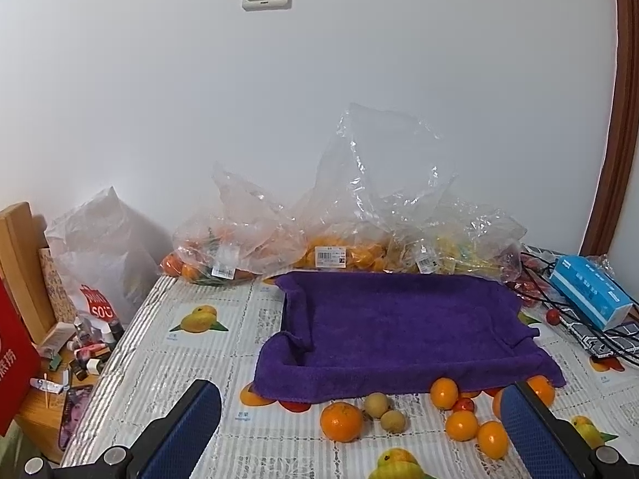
> What distance separates the small orange @ <340, 420> from the camera in inches? A rough figure will do. Use a full sentence.
The distance between the lens and the small orange @ <340, 420> is 12 inches.
> The purple terry towel is how far from the camera in inches? A rough figure will do. Use a full sentence.
The purple terry towel sits 18 inches from the camera.
> How far are the purple terry towel @ <356, 333> and the small orange @ <340, 420> from each other in inches? A rough figure will do. Use a full sentence.
Measured in 3D, the distance from the purple terry towel @ <356, 333> to the small orange @ <340, 420> is 6 inches.
